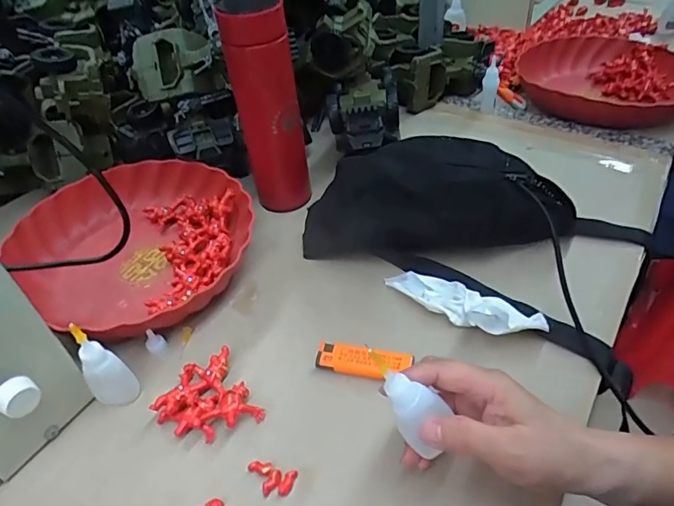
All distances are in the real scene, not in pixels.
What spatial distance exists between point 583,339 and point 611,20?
81.3 centimetres

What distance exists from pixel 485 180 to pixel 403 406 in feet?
0.815

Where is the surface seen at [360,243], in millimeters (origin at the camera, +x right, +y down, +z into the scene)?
(25, -10, 518)

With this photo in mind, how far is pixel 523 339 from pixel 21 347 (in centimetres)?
38.7

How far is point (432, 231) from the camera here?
1.613ft

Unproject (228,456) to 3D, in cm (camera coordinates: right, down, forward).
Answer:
(-8.1, 15.2, 37.1)

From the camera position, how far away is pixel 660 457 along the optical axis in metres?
0.316

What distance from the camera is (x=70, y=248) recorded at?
0.560 meters

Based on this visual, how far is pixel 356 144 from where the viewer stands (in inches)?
22.08

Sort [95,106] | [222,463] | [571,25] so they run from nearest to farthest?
[222,463]
[95,106]
[571,25]

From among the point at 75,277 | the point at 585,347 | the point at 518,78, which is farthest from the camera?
the point at 518,78

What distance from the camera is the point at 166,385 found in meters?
0.418

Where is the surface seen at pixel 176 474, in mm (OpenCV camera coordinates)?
(-118, 163, 365)

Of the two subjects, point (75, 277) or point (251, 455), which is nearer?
point (251, 455)

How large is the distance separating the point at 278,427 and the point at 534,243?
0.997ft

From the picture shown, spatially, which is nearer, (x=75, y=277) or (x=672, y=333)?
(x=75, y=277)

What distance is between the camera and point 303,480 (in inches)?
14.01

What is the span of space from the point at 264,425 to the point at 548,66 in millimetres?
718

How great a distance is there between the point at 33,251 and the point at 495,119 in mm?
615

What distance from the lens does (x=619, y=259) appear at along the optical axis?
50.3 cm

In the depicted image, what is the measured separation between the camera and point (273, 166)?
55.7 centimetres

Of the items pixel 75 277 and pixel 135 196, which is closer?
pixel 75 277

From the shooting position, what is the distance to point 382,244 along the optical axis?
51.0cm
